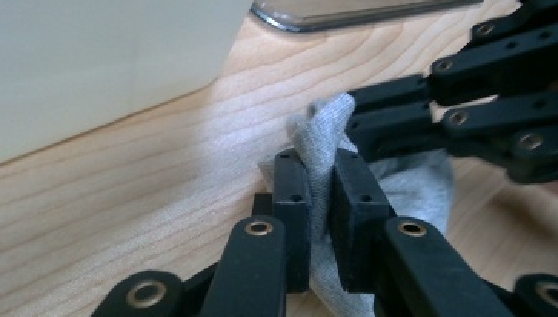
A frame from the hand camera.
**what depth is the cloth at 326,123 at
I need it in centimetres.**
12.1 centimetres

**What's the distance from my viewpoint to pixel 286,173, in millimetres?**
102 millimetres

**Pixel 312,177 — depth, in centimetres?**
11.1 centimetres

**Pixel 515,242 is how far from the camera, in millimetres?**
279 millimetres

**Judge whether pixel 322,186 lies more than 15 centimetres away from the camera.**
nope

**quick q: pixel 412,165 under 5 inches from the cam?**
nope

